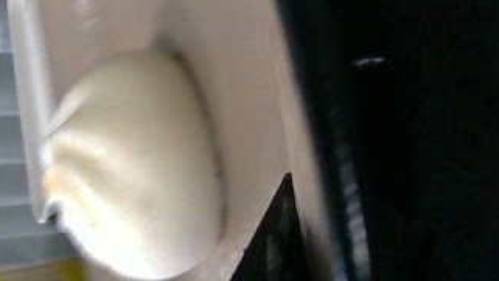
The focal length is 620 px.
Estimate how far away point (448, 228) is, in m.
0.130
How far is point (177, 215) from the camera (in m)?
0.148
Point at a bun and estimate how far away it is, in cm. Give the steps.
Location: (140, 171)
Endpoints: (131, 53), (131, 280)
Span in pixels = 280 - 53 = 227 px
Real span ~ 6.0 cm
Depth = focal length * real span / span in pixels = 620 * 6.0 / 227 = 16.4 cm
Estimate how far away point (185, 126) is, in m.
0.155
